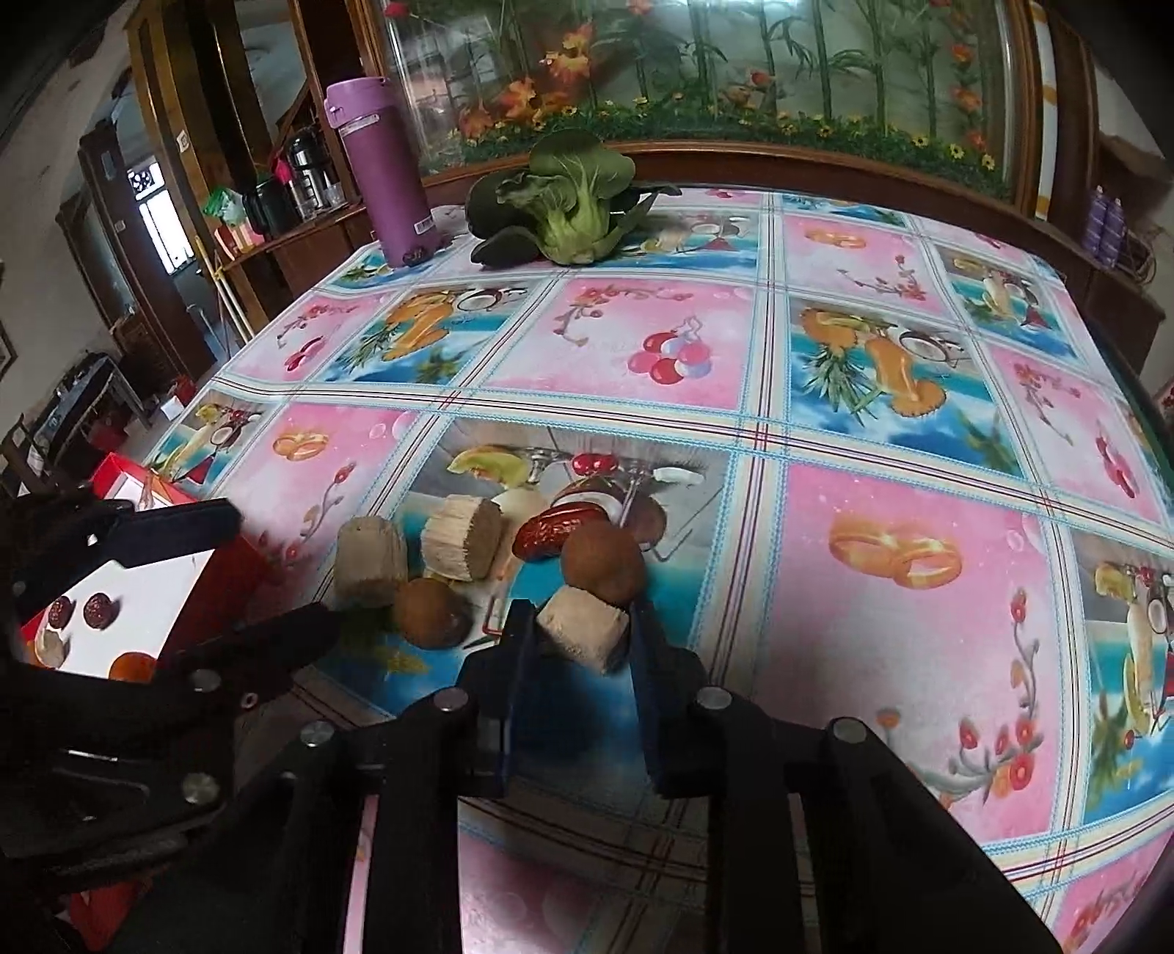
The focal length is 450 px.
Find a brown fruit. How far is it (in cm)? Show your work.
Location: (604, 562)
Edges: (565, 542), (646, 579)
Span in the image = √((646 - 565)² + (579 - 542)²) = 89 px
Actual span ≈ 2.5 cm
Depth = focal length · actual span / span in the image = 450 · 2.5 / 89 = 12.6 cm
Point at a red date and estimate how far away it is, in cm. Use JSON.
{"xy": [558, 530], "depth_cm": 13.8}
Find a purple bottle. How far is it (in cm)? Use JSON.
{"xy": [386, 184], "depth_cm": 33.4}
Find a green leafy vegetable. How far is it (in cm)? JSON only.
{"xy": [577, 195], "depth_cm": 26.5}
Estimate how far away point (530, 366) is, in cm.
22.4
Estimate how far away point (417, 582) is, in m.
0.129
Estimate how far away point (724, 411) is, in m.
0.180
